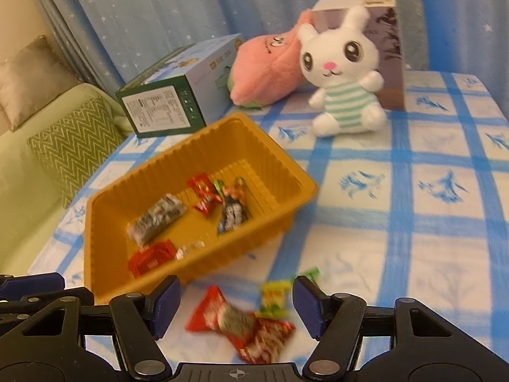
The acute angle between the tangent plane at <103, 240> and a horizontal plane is 76 deg.
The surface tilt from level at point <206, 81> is 88 deg.
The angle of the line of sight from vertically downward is 49 deg.
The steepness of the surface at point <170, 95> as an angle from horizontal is 86 deg.
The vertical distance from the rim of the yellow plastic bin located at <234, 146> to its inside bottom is 66 mm.
